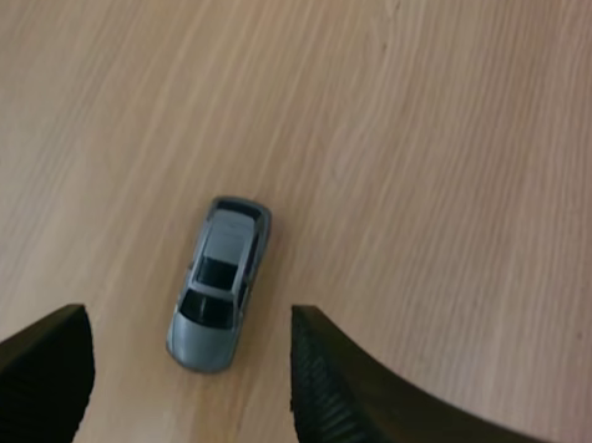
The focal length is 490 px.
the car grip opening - 1.0in
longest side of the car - 2.7in
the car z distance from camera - 7.0in
